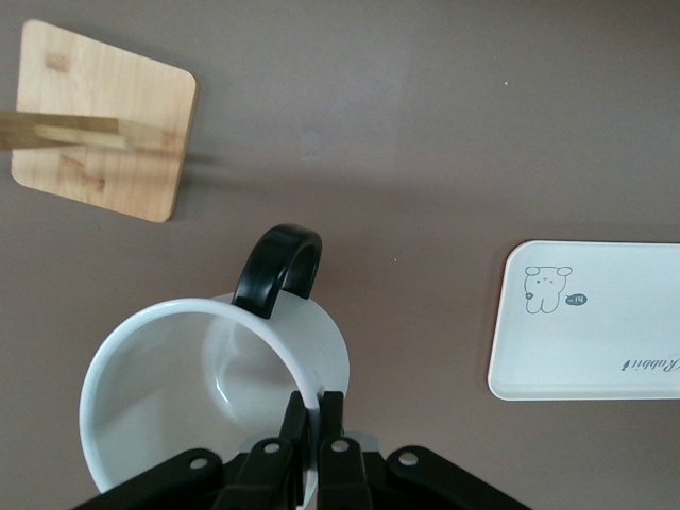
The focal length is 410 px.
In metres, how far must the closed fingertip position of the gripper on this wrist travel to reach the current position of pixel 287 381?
0.060

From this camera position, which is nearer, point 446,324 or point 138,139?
point 138,139

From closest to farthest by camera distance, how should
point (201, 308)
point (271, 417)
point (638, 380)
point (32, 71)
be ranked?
1. point (201, 308)
2. point (271, 417)
3. point (32, 71)
4. point (638, 380)

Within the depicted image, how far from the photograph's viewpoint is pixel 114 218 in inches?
17.43

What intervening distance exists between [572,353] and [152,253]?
528 mm

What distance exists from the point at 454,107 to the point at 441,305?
22.5 centimetres

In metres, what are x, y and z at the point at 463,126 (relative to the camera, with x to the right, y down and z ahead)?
(0.128, -0.141, 0.437)

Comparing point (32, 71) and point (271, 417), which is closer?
point (271, 417)

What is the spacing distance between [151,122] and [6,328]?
0.983 feet

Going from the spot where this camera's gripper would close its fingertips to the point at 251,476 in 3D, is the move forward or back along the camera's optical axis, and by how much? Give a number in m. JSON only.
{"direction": "back", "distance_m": 0.062}

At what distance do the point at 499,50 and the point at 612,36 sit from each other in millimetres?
118

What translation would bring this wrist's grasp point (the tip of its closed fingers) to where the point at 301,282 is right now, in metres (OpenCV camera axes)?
(-0.010, -0.052, 0.031)

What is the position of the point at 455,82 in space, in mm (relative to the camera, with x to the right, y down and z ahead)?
(116, -183, 423)

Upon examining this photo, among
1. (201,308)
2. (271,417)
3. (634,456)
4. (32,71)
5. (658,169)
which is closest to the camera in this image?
(201,308)

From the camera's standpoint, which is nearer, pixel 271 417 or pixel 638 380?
pixel 271 417

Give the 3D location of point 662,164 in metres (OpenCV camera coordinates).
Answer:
(0.362, -0.108, 0.462)

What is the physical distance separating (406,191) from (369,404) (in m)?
0.277

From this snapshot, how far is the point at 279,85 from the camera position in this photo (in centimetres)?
41.3

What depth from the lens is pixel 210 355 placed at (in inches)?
8.08

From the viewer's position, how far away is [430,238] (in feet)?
1.547

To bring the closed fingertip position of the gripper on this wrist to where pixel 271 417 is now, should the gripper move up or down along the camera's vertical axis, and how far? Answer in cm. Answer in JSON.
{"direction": "down", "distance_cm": 2.1}

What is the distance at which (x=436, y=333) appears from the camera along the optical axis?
1.668 feet

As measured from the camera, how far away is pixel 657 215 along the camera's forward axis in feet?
1.576

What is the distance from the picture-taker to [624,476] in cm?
60.0

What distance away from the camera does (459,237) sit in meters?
0.473

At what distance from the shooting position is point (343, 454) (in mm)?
114

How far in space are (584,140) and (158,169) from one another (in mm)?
459
